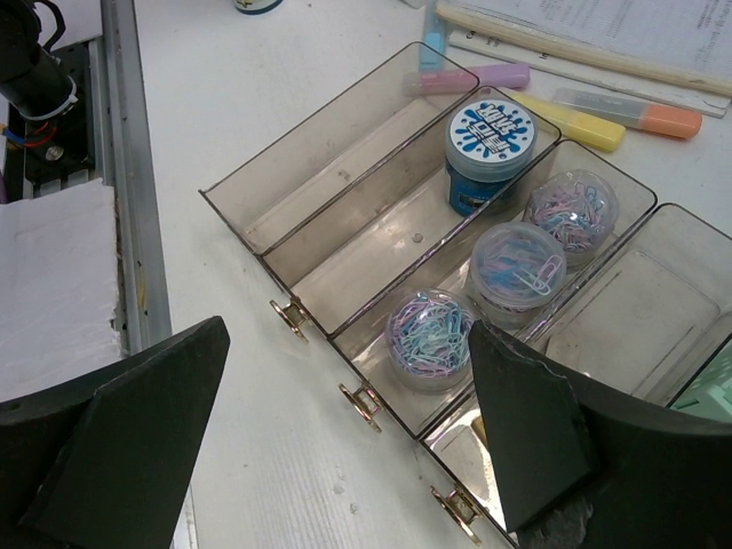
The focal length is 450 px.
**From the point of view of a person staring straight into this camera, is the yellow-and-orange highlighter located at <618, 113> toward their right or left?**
Left

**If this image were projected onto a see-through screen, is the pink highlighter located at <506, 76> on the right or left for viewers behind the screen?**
Left

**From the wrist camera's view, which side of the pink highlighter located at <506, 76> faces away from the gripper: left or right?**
Right

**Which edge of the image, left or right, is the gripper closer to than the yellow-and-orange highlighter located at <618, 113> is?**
Left

